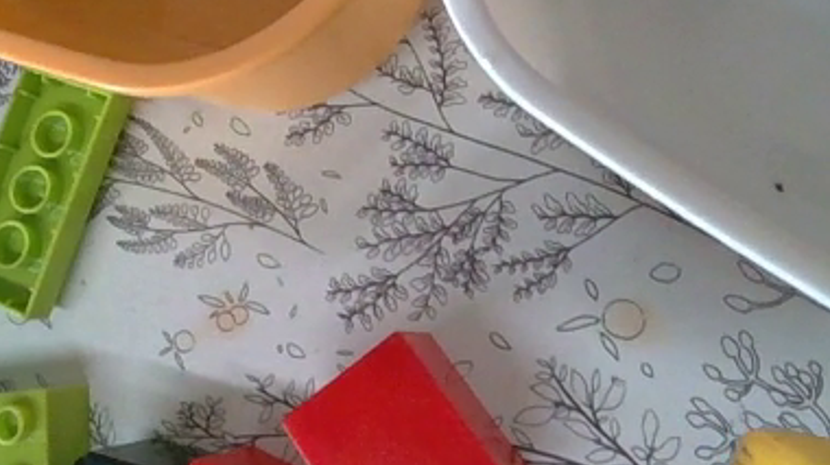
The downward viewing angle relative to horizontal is 76°.
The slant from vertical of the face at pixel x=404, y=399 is 88°.
